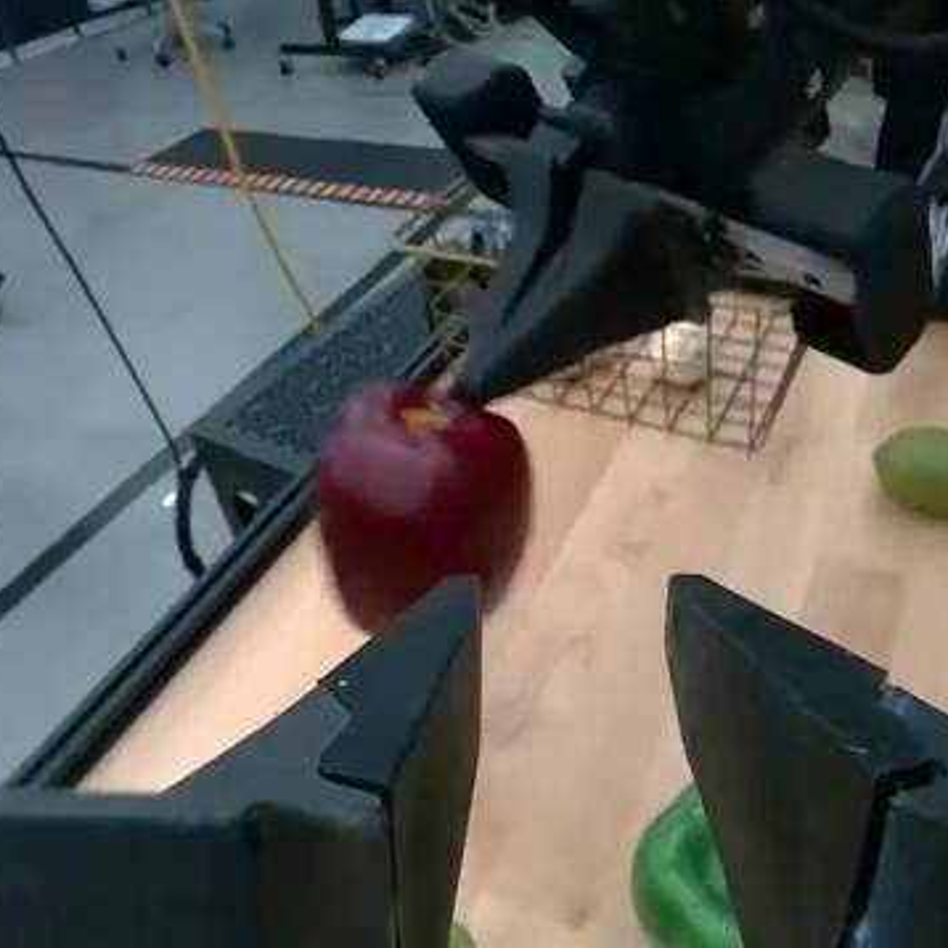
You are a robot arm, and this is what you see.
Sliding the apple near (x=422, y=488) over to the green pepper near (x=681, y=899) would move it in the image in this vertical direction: down.
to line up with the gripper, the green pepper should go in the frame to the left.
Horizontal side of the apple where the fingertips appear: right
